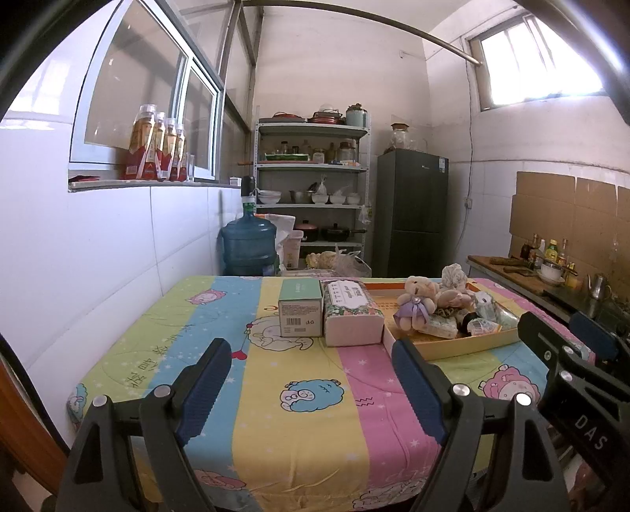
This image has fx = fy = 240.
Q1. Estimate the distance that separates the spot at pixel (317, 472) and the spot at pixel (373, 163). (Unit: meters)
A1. A straight line from the spot at pixel (317, 472) to the spot at pixel (373, 163) would be 2.54 meters long.

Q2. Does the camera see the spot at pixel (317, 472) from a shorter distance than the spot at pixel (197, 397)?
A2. No.

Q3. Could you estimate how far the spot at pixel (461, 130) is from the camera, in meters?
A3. The camera is separated from the spot at pixel (461, 130) by 1.69 meters.

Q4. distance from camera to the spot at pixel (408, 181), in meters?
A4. The camera sees the spot at pixel (408, 181) at a depth of 1.83 meters.

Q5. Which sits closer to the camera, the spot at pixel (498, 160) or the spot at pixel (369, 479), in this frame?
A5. Of the spot at pixel (498, 160) and the spot at pixel (369, 479), the shallower in depth is the spot at pixel (369, 479).

